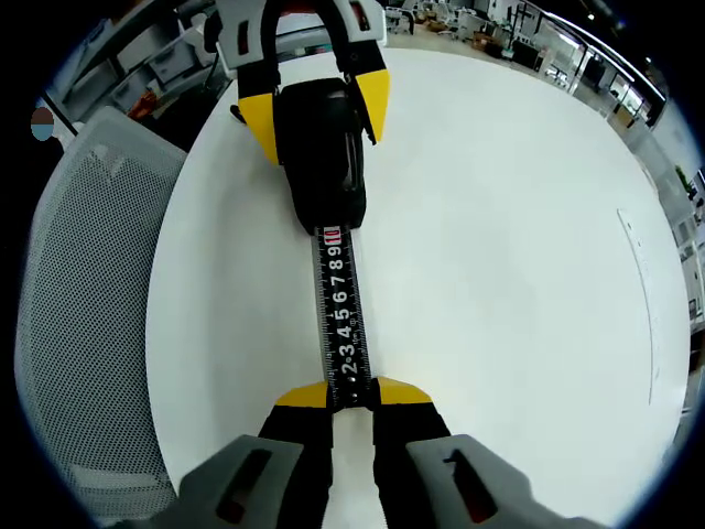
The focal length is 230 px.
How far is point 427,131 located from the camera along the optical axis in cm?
19.2

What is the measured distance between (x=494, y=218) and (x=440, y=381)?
12.6 centimetres

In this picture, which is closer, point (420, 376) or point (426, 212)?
point (420, 376)

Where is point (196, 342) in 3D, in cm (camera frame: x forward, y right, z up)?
(13.5, -11.6, -5.0)

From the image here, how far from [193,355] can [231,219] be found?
0.363ft

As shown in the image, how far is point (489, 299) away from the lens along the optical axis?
0.136m

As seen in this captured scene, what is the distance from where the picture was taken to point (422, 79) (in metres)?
0.241

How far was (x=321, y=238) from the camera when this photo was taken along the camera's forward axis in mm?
139

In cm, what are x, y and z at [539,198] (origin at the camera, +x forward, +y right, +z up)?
(16.2, 17.3, 7.0)

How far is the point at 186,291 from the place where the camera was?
0.149m

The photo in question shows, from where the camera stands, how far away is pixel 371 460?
10.6 cm

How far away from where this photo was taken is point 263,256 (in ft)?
0.506

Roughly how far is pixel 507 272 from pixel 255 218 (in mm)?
192

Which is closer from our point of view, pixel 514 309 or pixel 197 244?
pixel 514 309

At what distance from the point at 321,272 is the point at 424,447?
104mm

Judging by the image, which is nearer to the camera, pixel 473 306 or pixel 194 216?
pixel 473 306

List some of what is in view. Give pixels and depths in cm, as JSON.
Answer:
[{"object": "pale black-numbered blade", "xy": [338, 298], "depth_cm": 12.8}]

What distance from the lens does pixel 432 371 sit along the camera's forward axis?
0.123 metres
